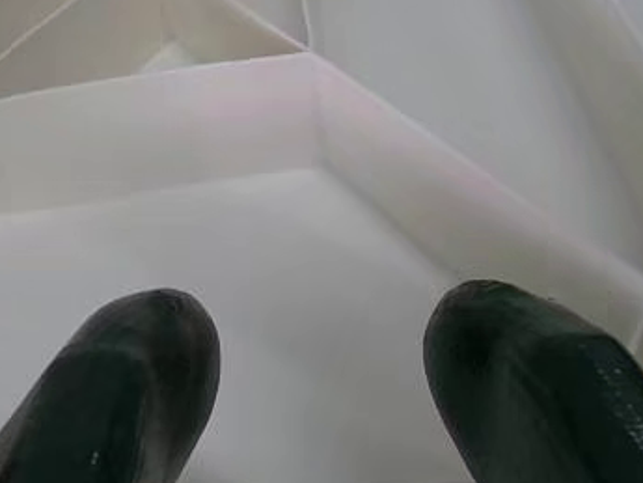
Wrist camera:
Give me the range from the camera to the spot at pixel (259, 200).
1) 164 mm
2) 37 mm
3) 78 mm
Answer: 1
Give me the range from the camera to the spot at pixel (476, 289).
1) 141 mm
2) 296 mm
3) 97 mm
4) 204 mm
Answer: 3
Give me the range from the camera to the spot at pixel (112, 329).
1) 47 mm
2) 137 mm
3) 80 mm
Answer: 3
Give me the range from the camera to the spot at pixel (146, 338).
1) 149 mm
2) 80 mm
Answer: 2
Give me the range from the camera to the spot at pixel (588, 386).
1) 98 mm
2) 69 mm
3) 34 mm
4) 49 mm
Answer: 2
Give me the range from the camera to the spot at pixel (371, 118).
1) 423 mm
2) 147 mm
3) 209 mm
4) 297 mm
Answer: 2
